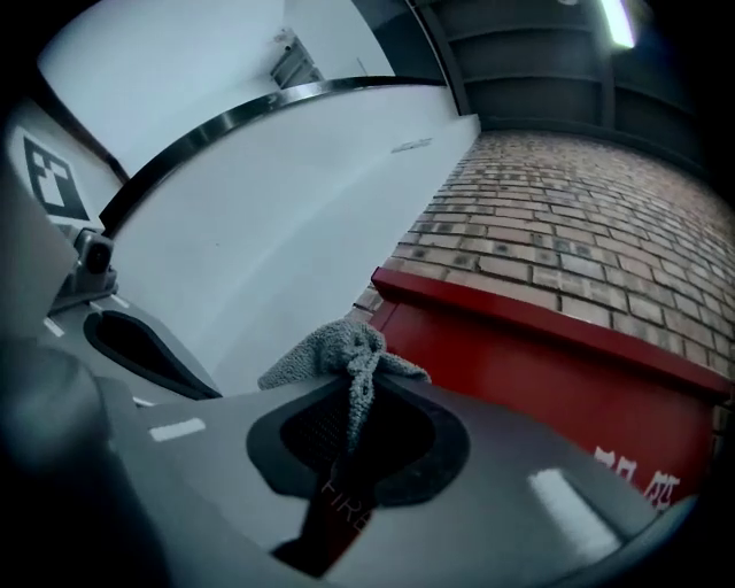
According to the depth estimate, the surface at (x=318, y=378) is 9 cm from the camera.
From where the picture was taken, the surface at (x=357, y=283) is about 46 cm away.
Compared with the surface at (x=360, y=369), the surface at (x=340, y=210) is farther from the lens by 37 cm.
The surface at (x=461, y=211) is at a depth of 50 cm.
